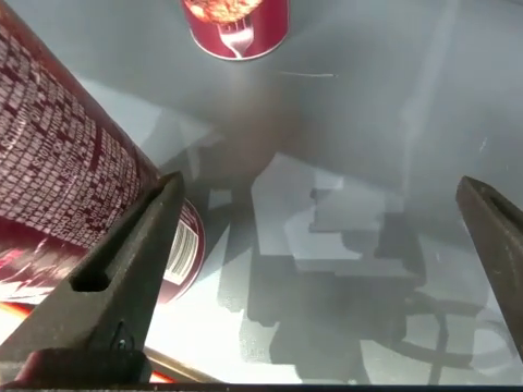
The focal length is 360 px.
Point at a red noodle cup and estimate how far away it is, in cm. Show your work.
Location: (238, 26)
Edges: (191, 29), (288, 29)
Span in the image = 288 - 191 = 97 px
True span: about 6.1 cm
Depth = focal length * true span / span in the image = 360 * 6.1 / 97 = 22.6 cm
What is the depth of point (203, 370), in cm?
16.4
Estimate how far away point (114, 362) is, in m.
0.069
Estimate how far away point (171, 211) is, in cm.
10.8
